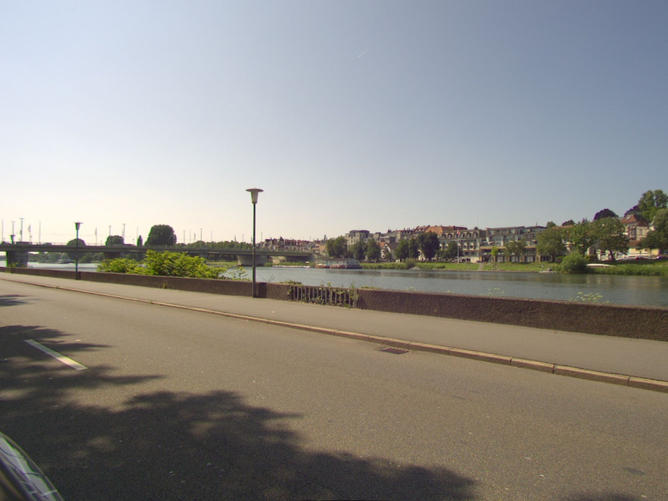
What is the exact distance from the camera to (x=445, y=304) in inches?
399

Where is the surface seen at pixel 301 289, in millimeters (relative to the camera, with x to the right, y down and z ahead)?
(-1057, 1231, 13764)

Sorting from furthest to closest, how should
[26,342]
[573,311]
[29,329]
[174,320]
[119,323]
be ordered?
[174,320] → [119,323] → [29,329] → [573,311] → [26,342]

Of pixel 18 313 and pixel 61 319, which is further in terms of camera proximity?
pixel 18 313

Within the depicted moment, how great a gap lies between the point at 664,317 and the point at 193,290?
1659cm

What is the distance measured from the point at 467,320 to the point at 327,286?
19.5 ft

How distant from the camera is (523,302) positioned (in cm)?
884

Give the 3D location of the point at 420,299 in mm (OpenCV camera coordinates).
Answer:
(2220, 1206, 10617)

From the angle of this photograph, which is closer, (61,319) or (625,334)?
(625,334)

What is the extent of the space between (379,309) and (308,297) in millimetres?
2926

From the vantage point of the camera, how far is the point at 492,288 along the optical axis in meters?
10.6

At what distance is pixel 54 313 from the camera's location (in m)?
11.6

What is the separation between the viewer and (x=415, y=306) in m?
10.7

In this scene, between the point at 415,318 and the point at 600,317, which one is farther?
the point at 415,318

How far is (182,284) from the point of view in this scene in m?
19.2

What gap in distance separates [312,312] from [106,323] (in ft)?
16.1

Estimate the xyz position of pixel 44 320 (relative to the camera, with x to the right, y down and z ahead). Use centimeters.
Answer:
(-702, 164, 1030)

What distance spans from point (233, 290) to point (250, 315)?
5.63 meters

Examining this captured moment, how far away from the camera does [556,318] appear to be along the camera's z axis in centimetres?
838

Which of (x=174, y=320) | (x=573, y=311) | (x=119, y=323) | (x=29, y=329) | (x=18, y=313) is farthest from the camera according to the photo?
(x=18, y=313)

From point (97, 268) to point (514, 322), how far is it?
28607mm

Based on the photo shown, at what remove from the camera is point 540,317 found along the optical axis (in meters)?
8.60

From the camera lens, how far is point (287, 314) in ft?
36.3
